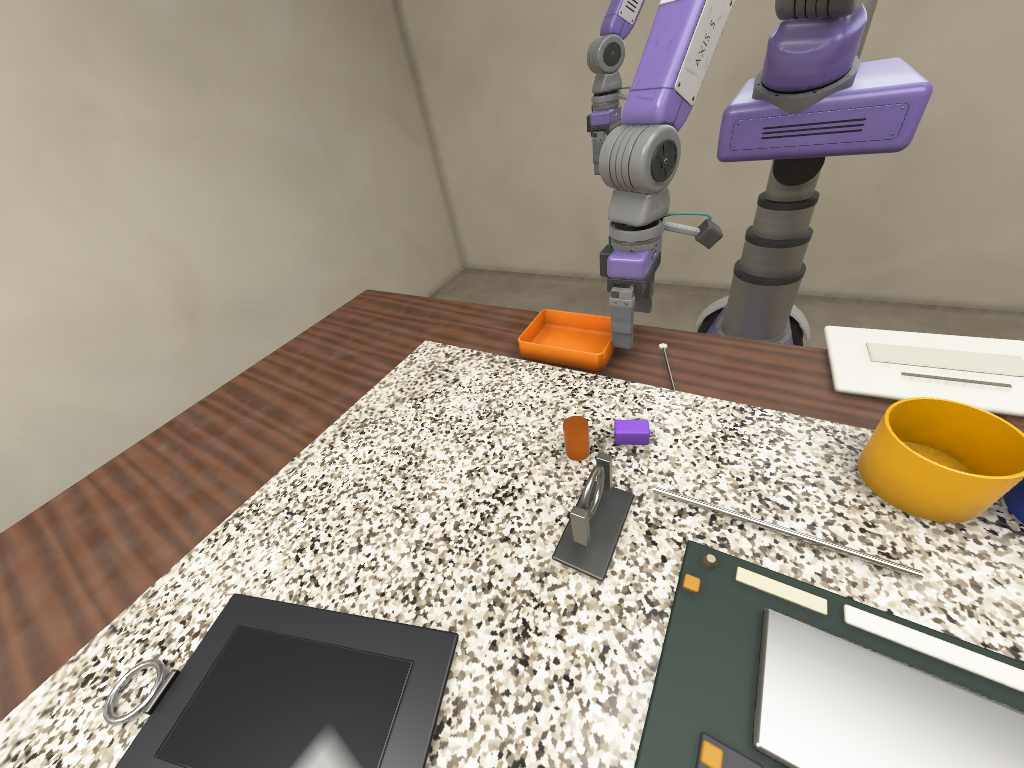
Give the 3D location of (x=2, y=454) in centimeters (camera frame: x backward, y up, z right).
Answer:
(-115.6, -21.1, -152.4)

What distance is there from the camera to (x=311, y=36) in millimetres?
1646

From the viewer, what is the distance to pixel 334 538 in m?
0.41

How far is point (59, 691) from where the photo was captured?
0.34m

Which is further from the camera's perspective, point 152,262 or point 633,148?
point 152,262

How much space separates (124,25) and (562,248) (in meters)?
1.92

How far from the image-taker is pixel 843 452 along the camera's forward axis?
391 mm

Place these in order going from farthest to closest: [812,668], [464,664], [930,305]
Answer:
1. [930,305]
2. [464,664]
3. [812,668]

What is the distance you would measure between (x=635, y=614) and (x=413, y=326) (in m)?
0.62

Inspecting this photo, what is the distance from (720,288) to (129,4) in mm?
2531

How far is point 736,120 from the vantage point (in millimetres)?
737

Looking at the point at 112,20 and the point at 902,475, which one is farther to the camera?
the point at 112,20

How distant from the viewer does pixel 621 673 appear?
28.6cm

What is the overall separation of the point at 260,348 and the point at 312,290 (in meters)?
0.37

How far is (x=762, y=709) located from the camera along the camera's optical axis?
0.25 m

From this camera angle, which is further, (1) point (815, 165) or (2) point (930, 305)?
(2) point (930, 305)

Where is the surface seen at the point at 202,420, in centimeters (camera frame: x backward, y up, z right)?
(-64.7, -6.1, -51.8)

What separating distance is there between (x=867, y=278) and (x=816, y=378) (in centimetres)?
178.0

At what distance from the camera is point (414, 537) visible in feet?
1.31

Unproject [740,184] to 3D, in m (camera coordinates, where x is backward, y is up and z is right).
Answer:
(-1.730, 0.893, 1.023)

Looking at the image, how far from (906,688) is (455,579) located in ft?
1.06

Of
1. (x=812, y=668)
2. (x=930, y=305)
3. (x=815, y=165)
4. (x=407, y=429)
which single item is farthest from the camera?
(x=930, y=305)

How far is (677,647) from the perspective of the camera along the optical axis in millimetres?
288
